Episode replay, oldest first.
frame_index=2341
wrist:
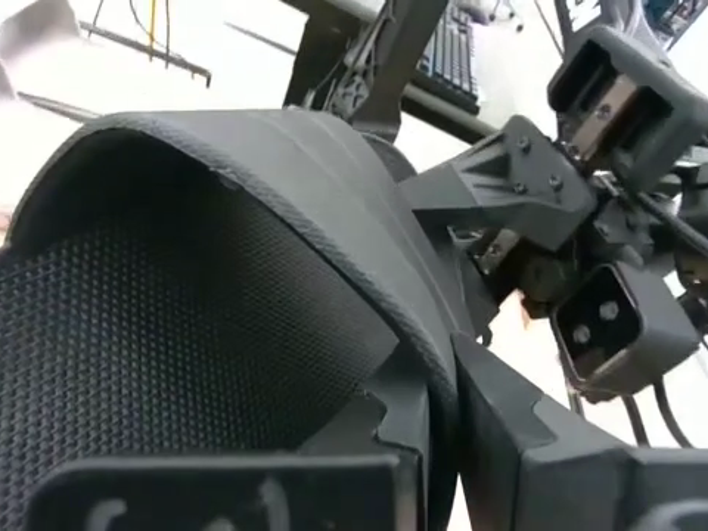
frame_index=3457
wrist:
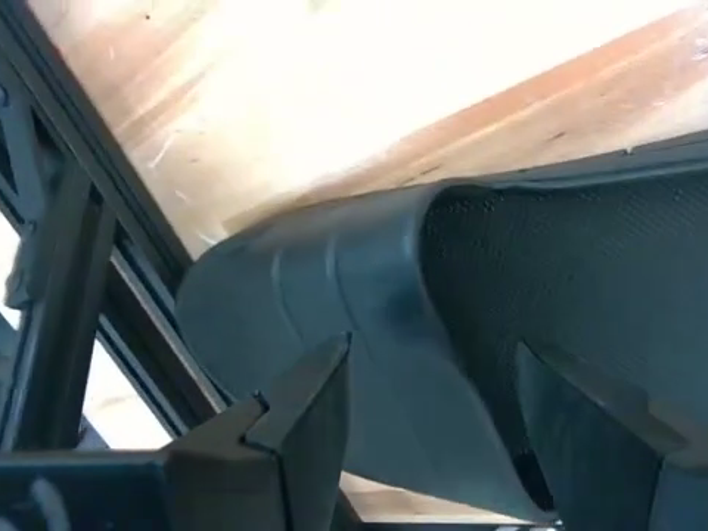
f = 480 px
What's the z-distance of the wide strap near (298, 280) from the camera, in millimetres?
Close to 140 mm.
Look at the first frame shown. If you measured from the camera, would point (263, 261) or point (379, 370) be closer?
Point (379, 370) is closer to the camera.
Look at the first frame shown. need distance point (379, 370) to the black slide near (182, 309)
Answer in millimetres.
Just about 74 mm.
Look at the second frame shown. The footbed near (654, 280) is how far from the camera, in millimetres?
The camera is 124 mm from the footbed near (654, 280).
